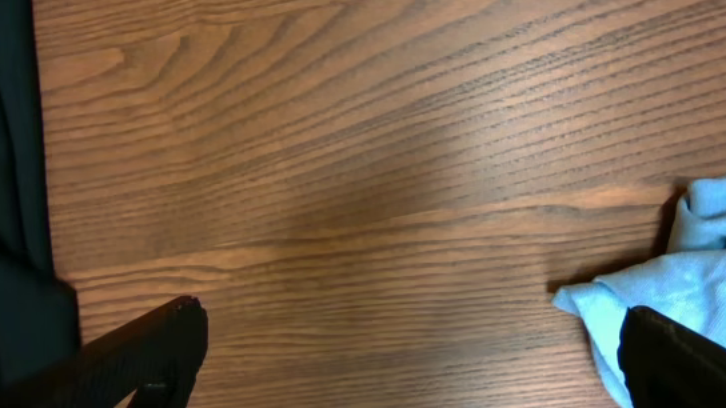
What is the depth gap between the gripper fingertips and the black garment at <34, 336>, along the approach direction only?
roughly 4.0 inches
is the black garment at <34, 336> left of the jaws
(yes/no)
yes
